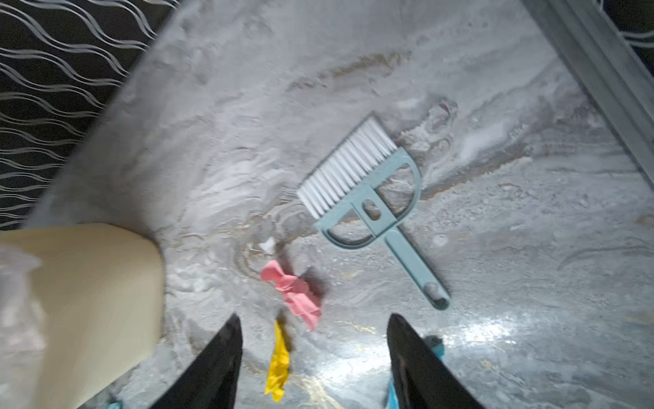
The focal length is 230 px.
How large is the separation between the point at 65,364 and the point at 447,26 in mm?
462

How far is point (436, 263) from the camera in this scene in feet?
0.661

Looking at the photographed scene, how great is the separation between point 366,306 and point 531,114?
0.202 m

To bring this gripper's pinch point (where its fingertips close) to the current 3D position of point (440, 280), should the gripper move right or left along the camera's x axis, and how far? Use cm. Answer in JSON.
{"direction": "right", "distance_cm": 11.1}

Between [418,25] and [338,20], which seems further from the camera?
[338,20]

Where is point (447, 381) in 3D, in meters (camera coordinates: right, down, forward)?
(0.036, 0.046, 0.062)

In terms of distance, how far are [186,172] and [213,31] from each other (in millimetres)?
169

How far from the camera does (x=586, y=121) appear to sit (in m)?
0.159

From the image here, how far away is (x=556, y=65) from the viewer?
164 mm

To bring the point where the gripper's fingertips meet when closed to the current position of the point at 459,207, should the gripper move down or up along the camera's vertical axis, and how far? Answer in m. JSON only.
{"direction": "up", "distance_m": 0.044}

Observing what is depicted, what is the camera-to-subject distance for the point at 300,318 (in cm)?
25.7

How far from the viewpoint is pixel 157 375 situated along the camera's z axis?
1.195 ft

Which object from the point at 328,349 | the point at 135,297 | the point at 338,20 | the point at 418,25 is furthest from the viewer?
the point at 135,297

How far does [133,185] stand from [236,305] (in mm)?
244

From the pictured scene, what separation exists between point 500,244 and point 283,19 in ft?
0.936

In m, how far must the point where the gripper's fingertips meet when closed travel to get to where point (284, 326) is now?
0.196

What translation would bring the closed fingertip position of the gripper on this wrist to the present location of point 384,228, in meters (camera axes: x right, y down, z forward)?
(0.066, -0.025, 0.120)

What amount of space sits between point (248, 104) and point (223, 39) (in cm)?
8.4

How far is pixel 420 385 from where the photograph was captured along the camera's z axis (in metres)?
0.068

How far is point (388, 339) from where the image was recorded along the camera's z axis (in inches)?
3.87

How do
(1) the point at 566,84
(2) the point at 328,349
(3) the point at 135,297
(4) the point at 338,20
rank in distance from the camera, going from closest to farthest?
(1) the point at 566,84 → (4) the point at 338,20 → (2) the point at 328,349 → (3) the point at 135,297

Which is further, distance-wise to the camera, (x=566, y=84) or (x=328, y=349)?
(x=328, y=349)

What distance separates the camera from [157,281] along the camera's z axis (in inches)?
12.98

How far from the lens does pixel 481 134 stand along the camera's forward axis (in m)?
0.183

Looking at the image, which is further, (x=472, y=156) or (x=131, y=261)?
(x=131, y=261)

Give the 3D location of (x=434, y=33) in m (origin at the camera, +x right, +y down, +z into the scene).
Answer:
(0.100, -0.129, 0.191)

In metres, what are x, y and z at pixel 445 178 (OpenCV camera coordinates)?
(0.111, -0.016, 0.195)
